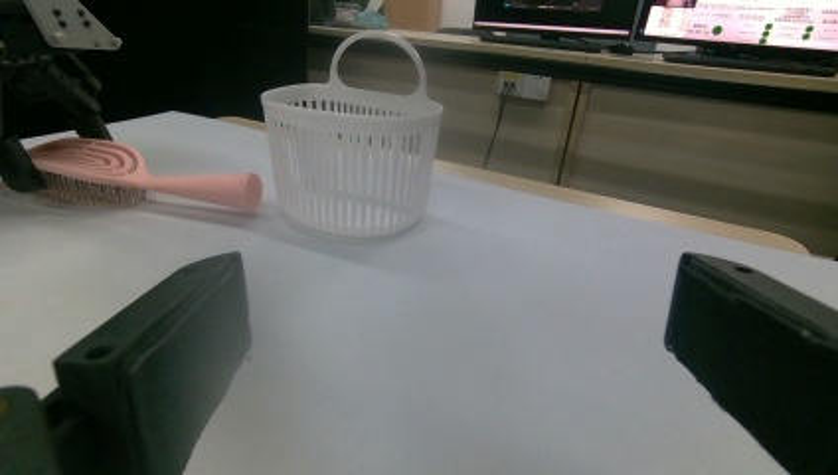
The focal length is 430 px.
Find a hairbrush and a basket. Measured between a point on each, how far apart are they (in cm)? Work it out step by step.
Hairbrush: pixel (149, 179), depth: about 34.1 cm
Basket: pixel (352, 157), depth: about 29.4 cm
Offset across the image: about 17.0 cm
Depth offset = 34.1 - 29.4 = 4.7 cm
Straight-line distance = sqrt(offset across the image^2 + depth offset^2) = sqrt(17.0^2 + 4.7^2) = 17.6 cm
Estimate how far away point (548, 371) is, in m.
0.22
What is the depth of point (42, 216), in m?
0.33
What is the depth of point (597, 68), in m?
1.29
